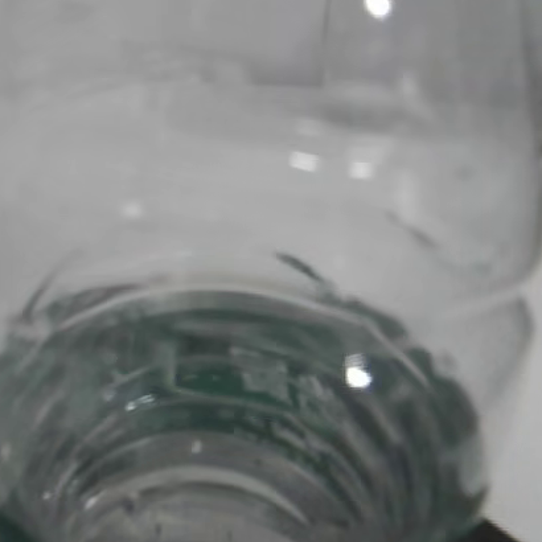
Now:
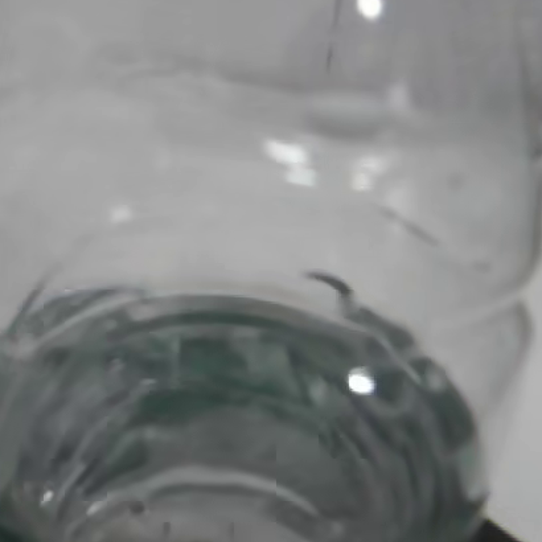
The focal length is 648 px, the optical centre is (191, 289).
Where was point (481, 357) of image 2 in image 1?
[482, 352]
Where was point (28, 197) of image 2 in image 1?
[23, 202]
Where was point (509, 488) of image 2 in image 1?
[512, 484]
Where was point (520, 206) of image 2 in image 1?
[518, 200]
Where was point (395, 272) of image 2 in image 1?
[394, 269]
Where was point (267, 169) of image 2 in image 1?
[263, 169]
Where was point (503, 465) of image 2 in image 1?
[505, 461]
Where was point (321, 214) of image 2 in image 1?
[319, 212]
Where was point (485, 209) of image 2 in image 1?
[484, 203]
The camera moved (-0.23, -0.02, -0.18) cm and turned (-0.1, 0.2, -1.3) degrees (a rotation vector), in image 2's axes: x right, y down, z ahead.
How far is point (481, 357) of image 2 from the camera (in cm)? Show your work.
In image 1: (482, 352)
Lens distortion: small
Corrected for the turn = (482, 352) rotated by (0.1, -0.2, 1.3) degrees = (478, 357)
Parallax in x = 478 − 481 = -3 px, too small to triangulate
Depth ≈ 25.3 cm
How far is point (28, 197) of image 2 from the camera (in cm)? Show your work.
In image 1: (23, 202)
Lens distortion: small
Corrected for the turn = (23, 202) rotated by (0.1, -0.2, 1.3) degrees = (23, 197)
Parallax in x = 23 − 28 = -5 px, too small to triangulate
Depth ≈ 35.2 cm
